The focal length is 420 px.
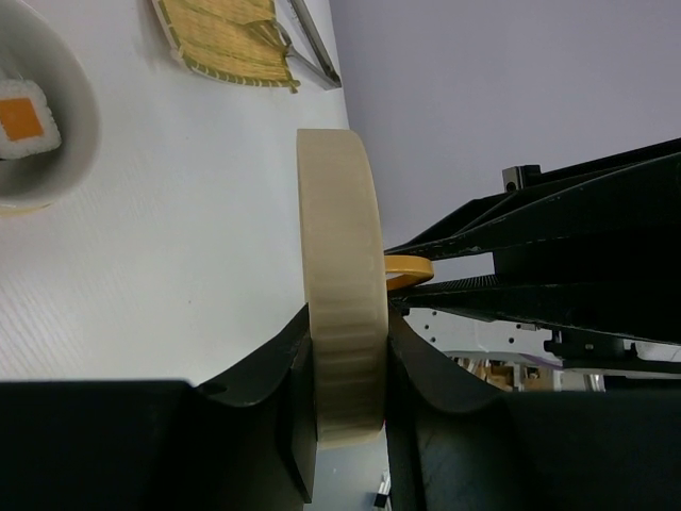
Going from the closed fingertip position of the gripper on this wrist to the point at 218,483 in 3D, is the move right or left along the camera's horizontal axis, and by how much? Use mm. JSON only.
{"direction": "left", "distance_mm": 16}

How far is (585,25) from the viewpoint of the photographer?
626mm

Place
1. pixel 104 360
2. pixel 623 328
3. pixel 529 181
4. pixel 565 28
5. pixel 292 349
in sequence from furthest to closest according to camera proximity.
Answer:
pixel 565 28 → pixel 104 360 → pixel 529 181 → pixel 623 328 → pixel 292 349

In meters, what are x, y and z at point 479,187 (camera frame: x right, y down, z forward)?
(0.257, -0.132, 0.800)

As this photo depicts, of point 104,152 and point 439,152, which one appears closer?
point 104,152

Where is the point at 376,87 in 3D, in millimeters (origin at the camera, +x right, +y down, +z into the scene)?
(56, -312, 769)

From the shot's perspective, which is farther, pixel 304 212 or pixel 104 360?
pixel 104 360

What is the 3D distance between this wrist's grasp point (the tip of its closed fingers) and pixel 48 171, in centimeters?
21.2

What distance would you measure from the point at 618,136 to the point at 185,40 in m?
0.67

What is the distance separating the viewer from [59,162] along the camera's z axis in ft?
0.81

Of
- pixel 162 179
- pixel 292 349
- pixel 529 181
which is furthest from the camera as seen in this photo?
pixel 162 179

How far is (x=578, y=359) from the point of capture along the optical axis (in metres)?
0.45

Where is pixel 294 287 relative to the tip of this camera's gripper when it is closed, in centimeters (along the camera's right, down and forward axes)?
(-7.4, 2.6, 43.8)

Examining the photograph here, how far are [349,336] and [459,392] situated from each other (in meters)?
0.04

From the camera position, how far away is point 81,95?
0.25 meters

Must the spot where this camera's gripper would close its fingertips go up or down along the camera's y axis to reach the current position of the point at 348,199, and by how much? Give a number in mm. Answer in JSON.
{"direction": "up", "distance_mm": 34}

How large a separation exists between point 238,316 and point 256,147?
0.664 feet

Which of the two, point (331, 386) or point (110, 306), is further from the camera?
point (110, 306)

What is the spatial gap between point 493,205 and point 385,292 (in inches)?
4.38

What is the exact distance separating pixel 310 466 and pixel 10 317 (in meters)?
0.24

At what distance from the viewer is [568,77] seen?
2.181ft

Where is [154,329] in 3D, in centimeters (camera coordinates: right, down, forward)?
(-16.6, 6.4, 35.9)

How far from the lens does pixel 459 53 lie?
27.67 inches

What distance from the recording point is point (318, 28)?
66.3cm

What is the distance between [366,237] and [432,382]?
0.04 m

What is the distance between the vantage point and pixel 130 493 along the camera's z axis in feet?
0.10

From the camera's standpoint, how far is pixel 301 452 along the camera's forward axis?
0.09 metres
